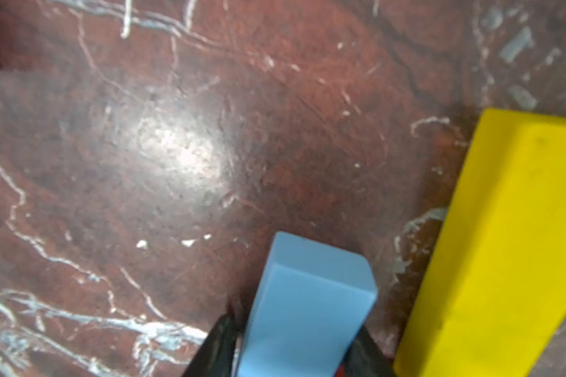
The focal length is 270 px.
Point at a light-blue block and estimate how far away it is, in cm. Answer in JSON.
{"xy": [314, 299], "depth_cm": 7.6}
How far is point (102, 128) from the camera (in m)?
0.074
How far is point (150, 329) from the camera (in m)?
0.101
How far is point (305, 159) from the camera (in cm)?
7.5
